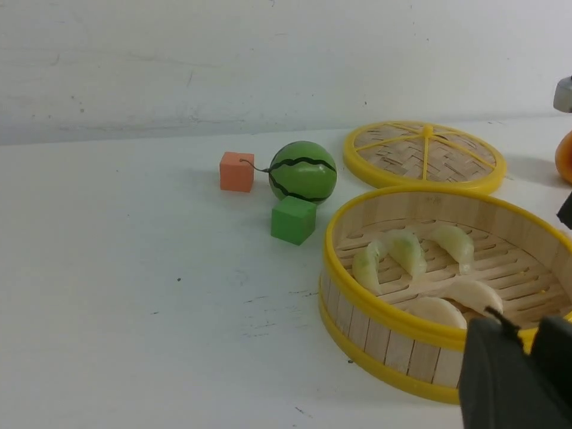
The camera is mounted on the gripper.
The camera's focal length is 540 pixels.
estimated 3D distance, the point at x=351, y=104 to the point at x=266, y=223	32.6 centimetres.
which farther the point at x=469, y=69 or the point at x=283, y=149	The point at x=469, y=69.
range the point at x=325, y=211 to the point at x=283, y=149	8.6 centimetres.
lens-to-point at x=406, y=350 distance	38.1 centimetres.
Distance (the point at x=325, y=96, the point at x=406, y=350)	51.0 centimetres.
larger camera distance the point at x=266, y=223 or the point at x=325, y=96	The point at x=325, y=96.
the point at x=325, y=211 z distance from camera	61.5 centimetres.
